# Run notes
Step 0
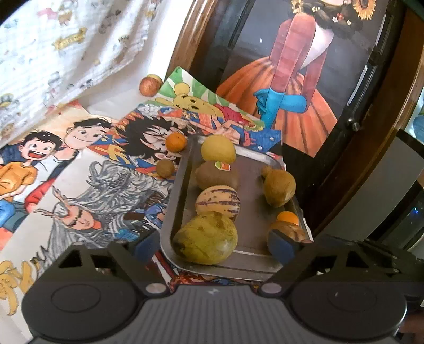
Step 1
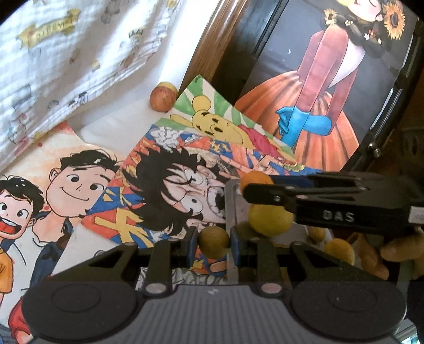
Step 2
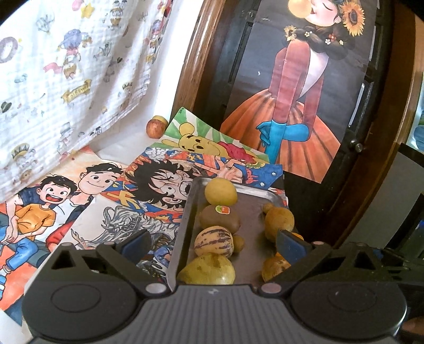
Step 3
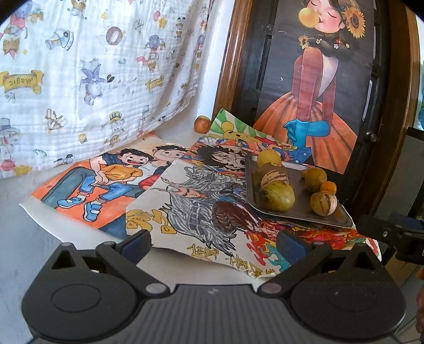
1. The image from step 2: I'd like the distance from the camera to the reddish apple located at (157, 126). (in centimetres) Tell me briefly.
57.5 cm.
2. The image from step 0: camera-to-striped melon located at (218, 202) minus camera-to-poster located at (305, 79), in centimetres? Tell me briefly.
Estimated -50.9 cm.
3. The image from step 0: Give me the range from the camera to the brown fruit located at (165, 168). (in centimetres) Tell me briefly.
27.0 cm, roughly.
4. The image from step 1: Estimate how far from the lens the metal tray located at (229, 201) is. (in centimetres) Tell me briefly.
Somewhere near 26.6 cm.
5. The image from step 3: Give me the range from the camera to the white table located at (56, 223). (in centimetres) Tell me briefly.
The white table located at (56, 223) sits about 17.5 cm away.
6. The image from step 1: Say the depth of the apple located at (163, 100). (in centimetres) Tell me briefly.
40.8 cm or so.
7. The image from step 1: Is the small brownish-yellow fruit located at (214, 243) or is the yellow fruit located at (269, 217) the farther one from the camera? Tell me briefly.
Farther: the yellow fruit
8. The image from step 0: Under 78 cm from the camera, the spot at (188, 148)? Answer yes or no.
Yes.
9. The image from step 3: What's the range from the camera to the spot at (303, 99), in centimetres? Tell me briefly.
Looks like 87.8 cm.
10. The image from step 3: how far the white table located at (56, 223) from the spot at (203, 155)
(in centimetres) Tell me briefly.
37.9 cm
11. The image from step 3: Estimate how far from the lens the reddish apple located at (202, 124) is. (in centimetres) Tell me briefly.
It's roughly 71.1 cm from the lens.
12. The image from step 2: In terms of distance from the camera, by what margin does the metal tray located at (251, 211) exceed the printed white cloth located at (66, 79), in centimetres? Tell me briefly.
My estimate is 17.5 cm.
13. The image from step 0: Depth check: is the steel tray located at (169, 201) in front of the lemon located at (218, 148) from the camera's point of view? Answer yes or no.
Yes.
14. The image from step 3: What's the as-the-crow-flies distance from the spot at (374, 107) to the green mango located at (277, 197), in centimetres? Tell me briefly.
~106.1 cm
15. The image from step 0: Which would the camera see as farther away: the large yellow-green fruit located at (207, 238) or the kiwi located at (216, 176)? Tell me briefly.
The kiwi, by depth.
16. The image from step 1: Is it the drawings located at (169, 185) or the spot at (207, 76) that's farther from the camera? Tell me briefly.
The spot at (207, 76) sits farther back.
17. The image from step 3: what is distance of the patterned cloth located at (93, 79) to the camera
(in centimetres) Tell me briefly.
Depth: 22.9 cm.
